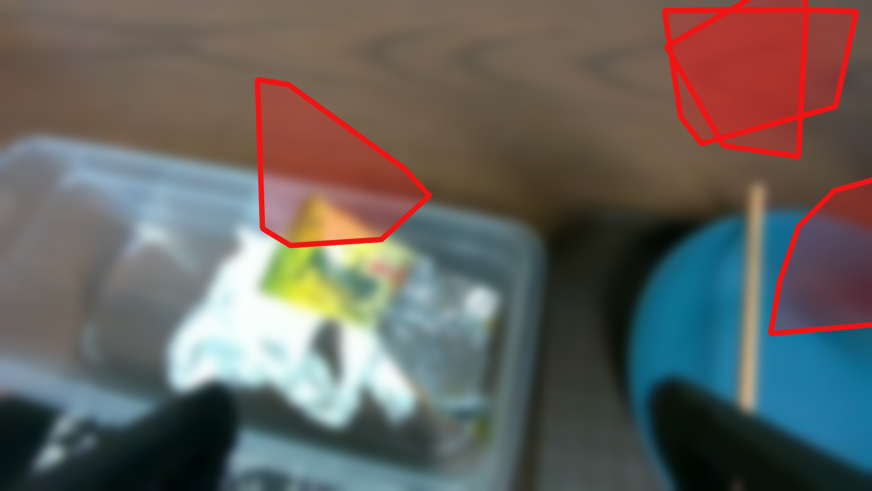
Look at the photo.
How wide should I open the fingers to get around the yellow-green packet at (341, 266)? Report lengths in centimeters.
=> approximately 6.5 cm
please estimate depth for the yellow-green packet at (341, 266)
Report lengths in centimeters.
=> approximately 24.1 cm
